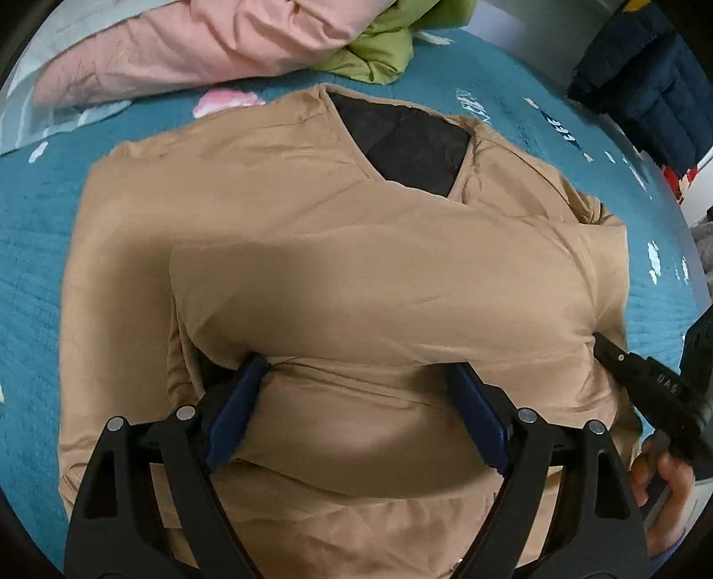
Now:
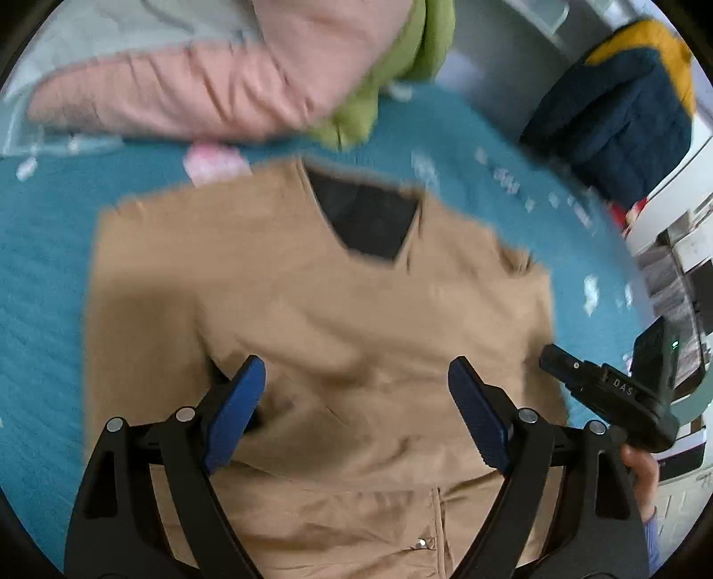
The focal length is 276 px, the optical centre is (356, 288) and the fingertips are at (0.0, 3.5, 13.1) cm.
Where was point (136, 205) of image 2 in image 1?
[127, 149]
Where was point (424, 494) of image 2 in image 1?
[477, 503]
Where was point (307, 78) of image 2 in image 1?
[321, 3]
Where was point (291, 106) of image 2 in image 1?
[306, 29]
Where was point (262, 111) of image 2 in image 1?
[272, 38]
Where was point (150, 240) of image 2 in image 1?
[143, 185]
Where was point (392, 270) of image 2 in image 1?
[448, 202]
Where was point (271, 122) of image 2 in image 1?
[284, 48]
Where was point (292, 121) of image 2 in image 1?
[309, 44]
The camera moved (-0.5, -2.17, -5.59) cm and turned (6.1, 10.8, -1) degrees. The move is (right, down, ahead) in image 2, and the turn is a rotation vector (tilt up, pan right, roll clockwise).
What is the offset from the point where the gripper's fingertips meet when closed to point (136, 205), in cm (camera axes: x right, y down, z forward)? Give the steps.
In image 1: (127, 149)
Lens distortion: too large to triangulate
Estimated depth ≈ 16.2 cm
Right of the camera ≈ -17.9 cm
Down from the camera ≈ -6.7 cm
Offset = (right, down, depth) - fingertips = (-17.9, -6.7, 16.2) - (0.0, 3.5, 13.1) = (-17.9, -10.2, 3.1) cm
Would the fingertips close on that exact spot? no
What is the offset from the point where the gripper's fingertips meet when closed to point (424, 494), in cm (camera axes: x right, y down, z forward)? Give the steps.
In image 1: (477, 503)
Lens distortion: too large to triangulate
Estimated depth ≈ 15.7 cm
Right of the camera ≈ 5.0 cm
Down from the camera ≈ 15.3 cm
Offset = (right, down, depth) - fingertips = (5.0, 15.3, 15.7) - (0.0, 3.5, 13.1) = (5.0, 11.8, 2.6) cm
Would the fingertips close on that exact spot? no
